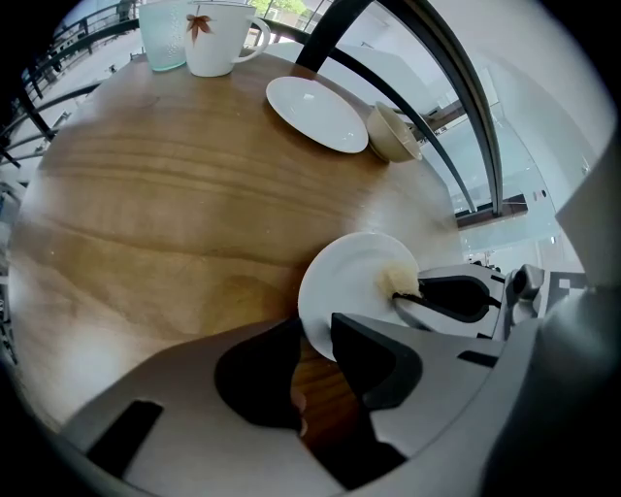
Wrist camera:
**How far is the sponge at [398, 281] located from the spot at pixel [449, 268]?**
2.8 inches

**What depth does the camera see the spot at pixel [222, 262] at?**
3.5 inches

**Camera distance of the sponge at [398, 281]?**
5.2 inches

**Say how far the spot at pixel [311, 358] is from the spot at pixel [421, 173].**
17.9 inches

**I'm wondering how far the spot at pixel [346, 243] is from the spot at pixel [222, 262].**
3.7 inches

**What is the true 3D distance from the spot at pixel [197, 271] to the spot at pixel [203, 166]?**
3.1 inches

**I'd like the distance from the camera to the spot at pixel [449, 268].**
5.2 inches

